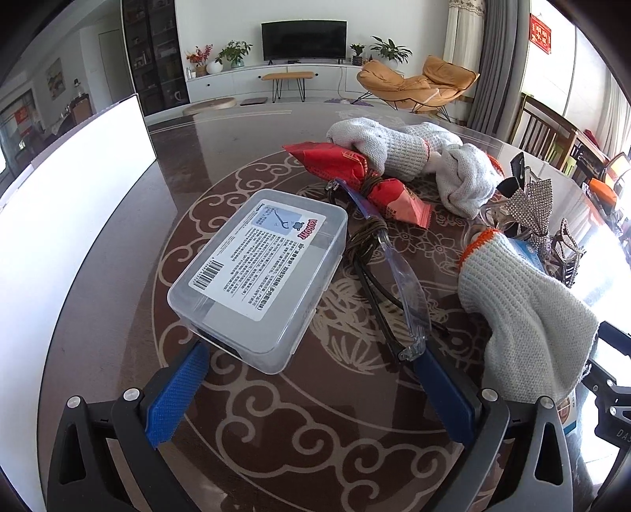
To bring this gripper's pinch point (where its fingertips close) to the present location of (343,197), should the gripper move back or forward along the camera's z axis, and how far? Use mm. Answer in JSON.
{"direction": "forward", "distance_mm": 52}

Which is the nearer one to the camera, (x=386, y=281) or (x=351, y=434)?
(x=351, y=434)

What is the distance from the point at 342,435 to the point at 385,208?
5.60 inches

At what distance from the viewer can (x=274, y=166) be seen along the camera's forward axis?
0.719 ft

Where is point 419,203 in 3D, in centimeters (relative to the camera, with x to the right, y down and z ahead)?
(8.0, -5.1, 15.8)

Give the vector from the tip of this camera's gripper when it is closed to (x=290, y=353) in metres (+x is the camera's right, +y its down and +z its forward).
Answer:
(-0.008, 0.003, -0.021)

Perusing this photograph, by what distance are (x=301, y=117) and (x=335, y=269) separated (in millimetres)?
294

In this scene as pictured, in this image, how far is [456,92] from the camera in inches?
46.78

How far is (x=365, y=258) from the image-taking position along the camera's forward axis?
142 millimetres

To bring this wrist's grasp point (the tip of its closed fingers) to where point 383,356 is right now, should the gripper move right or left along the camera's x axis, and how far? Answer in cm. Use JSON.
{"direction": "right", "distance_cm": 3.8}

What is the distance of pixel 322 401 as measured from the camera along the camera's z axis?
0.331 feet

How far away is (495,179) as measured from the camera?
15.8 centimetres

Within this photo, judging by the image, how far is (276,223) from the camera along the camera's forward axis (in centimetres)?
12.1

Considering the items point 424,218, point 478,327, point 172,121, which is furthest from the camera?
point 172,121

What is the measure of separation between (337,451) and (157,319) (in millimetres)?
122

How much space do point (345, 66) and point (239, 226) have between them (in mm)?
2643

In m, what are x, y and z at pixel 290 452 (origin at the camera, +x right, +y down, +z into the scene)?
(-0.008, 0.079, 0.086)

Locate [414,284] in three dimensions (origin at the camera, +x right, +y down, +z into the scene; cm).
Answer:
(5.3, 0.5, 11.4)

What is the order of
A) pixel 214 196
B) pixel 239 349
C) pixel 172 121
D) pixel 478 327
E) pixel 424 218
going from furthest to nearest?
pixel 172 121
pixel 214 196
pixel 424 218
pixel 478 327
pixel 239 349

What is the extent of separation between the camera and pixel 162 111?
2115mm

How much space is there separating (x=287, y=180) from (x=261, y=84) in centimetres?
263.2

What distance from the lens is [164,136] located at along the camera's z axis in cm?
31.7

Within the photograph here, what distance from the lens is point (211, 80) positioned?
188.9 centimetres

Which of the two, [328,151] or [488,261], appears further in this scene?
[328,151]

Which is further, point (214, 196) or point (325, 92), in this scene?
point (325, 92)

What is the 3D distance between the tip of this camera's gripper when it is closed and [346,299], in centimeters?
2.9

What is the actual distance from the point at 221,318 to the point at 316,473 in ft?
0.266
